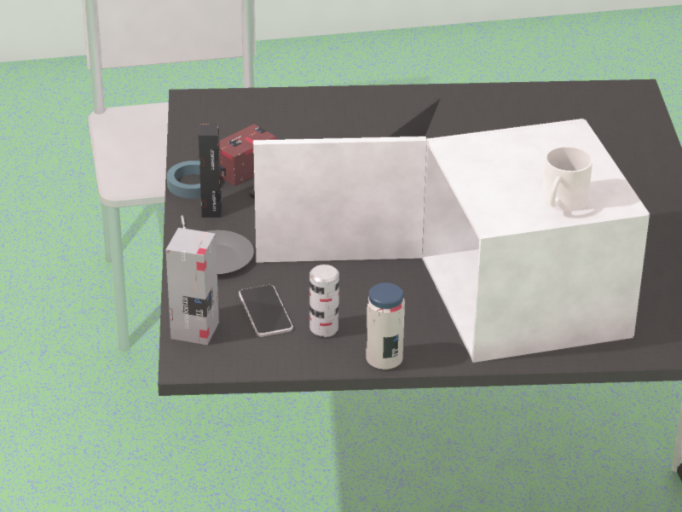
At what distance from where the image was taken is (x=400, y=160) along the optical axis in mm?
3504

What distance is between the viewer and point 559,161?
10.913 ft

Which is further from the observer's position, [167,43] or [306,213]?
[167,43]

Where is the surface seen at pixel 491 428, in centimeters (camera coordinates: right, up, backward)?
(35.6, -40.8, -440.1)

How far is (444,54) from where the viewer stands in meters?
5.850

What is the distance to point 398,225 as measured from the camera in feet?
11.783

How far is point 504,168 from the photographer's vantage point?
340.5 centimetres

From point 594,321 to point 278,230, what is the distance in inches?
25.00

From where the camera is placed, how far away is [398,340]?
3329mm

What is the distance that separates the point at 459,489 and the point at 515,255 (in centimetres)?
110.4

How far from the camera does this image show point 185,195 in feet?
12.486

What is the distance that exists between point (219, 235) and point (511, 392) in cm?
112.1

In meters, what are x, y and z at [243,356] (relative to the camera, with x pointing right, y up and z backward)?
(-0.178, -0.183, -3.392)

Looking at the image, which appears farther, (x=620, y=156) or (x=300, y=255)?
(x=620, y=156)

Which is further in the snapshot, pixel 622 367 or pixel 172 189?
pixel 172 189

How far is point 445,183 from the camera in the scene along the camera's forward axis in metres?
3.544

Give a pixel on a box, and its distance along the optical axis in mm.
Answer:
[240,154], 3814 mm

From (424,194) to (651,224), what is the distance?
0.506 metres
